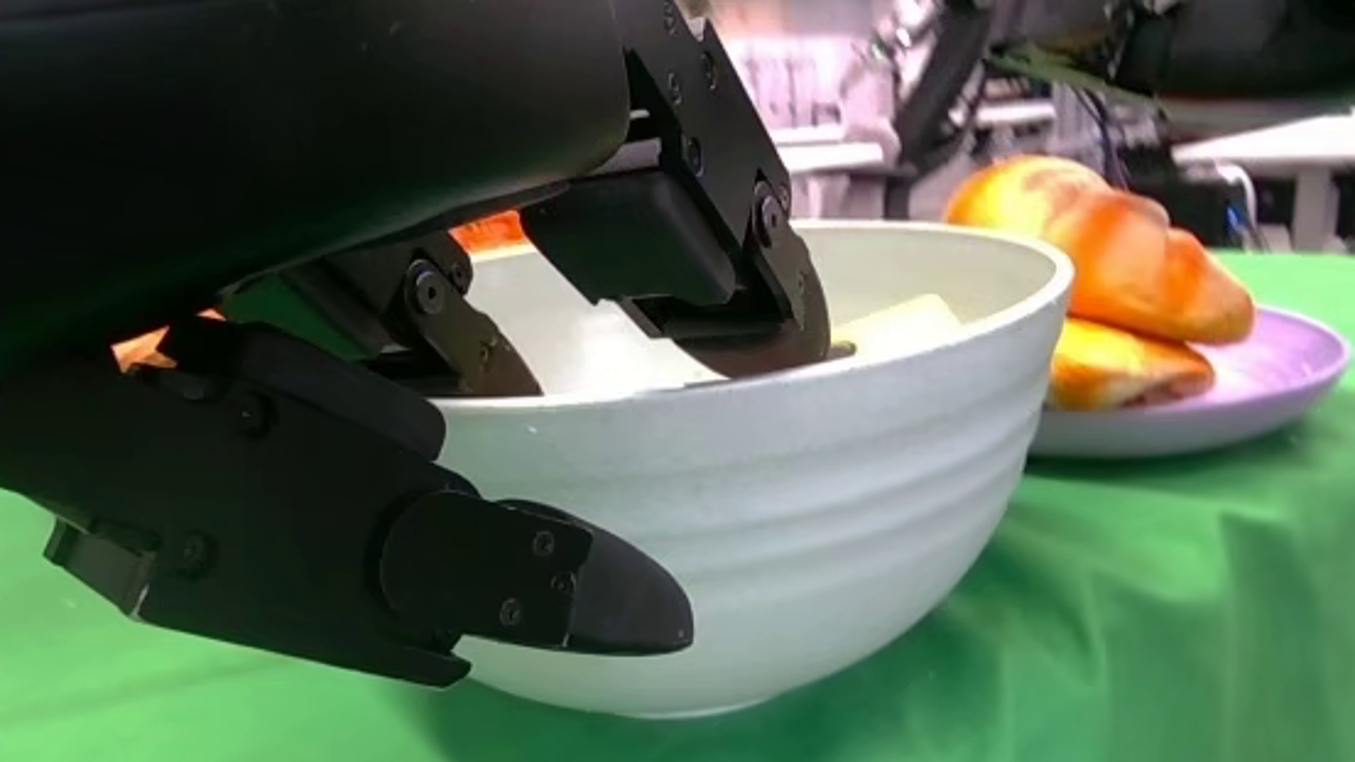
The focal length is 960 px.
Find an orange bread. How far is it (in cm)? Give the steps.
Location: (1150, 278)
Edges: (991, 166), (1227, 342)
Size in the image = √((1227 - 991)² + (342 - 166)²) = 294 px
Actual size ≈ 10.1 cm
Depth = focal length × actual size / size in the image = 960 × 10.1 / 294 = 33.0 cm
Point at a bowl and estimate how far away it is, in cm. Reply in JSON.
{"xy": [817, 503], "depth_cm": 16.6}
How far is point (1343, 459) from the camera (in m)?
0.326
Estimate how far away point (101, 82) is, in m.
0.062
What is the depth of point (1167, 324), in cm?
31.0
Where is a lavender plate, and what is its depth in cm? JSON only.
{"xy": [1248, 412], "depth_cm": 32.3}
